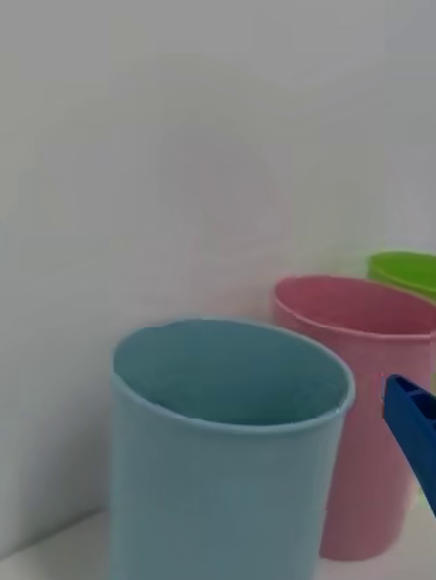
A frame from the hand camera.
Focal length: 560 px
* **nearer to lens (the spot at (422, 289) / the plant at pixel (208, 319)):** Plant not visible.
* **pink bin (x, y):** (379, 450)
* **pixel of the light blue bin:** (222, 523)
